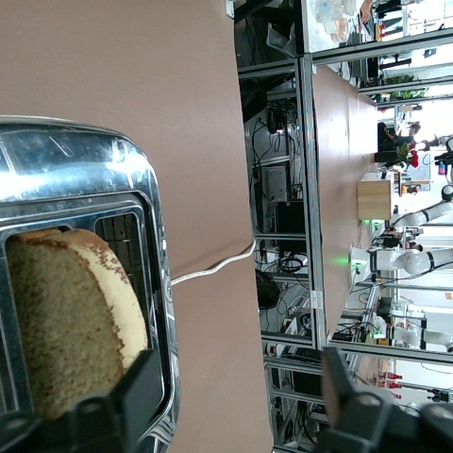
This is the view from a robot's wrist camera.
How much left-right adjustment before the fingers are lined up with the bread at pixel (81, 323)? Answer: left by 8.1 cm
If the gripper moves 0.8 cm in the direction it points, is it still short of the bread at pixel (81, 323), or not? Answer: yes
